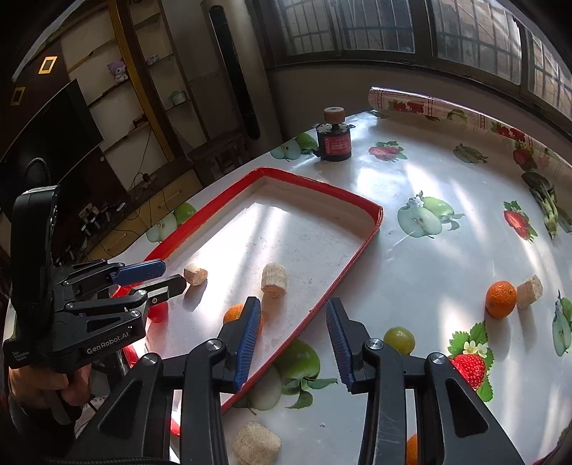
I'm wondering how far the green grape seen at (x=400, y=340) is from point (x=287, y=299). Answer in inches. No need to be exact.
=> 4in
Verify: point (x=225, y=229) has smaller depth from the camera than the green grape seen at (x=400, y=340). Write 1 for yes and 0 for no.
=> 0
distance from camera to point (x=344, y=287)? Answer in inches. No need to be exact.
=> 8in
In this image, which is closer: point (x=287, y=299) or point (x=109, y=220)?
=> Point (x=287, y=299)
